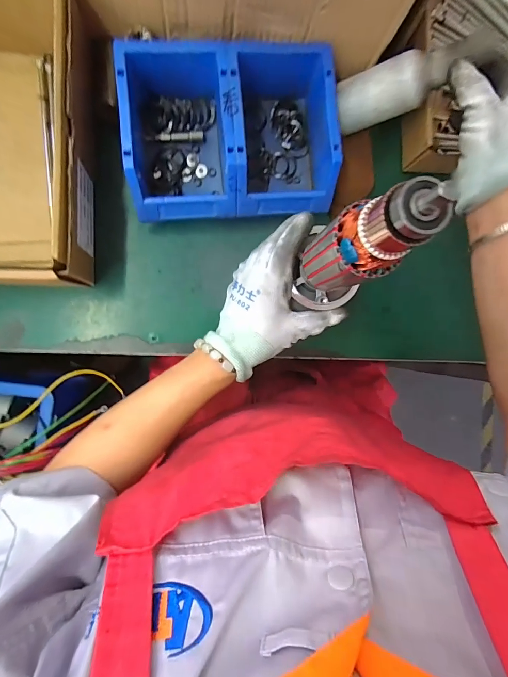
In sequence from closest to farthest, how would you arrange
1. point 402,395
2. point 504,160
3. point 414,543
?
point 414,543
point 504,160
point 402,395

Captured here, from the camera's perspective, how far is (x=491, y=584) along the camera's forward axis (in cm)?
18.1

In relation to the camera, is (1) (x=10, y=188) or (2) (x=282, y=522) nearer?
(2) (x=282, y=522)

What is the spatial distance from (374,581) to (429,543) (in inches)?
1.62

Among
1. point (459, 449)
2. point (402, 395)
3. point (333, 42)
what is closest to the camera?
point (333, 42)

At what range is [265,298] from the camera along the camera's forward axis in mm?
327

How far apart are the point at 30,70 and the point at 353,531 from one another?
532 millimetres

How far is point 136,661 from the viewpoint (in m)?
0.155

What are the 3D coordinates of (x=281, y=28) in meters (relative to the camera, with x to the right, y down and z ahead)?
(0.028, -0.312, 0.353)

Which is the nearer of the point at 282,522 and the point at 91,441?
the point at 282,522

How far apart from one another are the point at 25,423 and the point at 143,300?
0.330 meters

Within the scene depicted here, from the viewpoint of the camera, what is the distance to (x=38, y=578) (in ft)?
0.645

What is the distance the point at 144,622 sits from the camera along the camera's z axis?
167 millimetres

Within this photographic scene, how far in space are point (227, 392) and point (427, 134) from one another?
1.225 ft

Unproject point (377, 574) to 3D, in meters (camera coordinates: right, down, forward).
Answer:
(0.072, 0.137, 0.204)

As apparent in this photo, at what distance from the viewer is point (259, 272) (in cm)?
33.1

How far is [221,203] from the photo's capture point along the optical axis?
37.5 centimetres

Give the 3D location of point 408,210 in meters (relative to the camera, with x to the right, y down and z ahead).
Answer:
(0.079, -0.066, 0.180)

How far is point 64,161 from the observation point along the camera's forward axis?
30.4 cm

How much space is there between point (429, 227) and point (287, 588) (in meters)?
0.208

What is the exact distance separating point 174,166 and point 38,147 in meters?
0.151

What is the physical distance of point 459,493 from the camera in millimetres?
226

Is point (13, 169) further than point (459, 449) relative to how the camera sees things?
No
